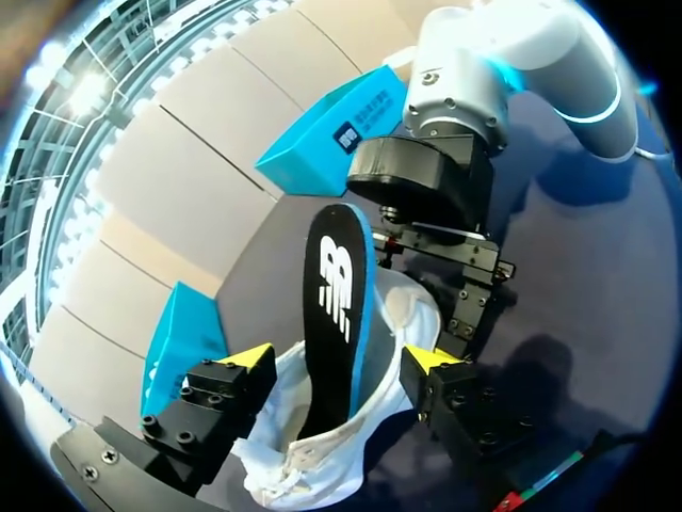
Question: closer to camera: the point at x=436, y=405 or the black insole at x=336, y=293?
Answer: point at x=436, y=405

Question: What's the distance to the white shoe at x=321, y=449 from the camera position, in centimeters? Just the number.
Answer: 9.3

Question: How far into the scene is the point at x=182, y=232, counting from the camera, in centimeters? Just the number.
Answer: 146.2

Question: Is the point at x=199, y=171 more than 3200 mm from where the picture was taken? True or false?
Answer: false

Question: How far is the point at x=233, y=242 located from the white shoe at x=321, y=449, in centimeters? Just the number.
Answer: 185.6

